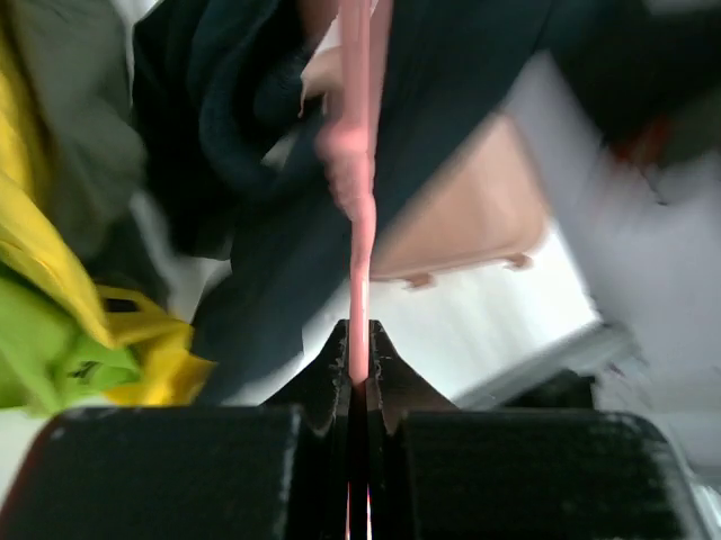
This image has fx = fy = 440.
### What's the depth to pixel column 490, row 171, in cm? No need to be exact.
77 centimetres

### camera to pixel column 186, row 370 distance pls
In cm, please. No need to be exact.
46 centimetres

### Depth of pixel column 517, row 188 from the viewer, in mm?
742 millimetres

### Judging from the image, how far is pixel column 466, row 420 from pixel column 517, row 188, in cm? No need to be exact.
77 centimetres

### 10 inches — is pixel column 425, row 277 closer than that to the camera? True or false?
False

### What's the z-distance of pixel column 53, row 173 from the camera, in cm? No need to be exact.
25 centimetres

